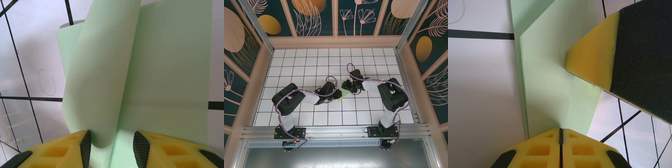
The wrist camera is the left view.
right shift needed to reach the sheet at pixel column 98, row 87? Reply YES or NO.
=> NO.
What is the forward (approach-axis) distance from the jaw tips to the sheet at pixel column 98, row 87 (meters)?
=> 0.017 meters.
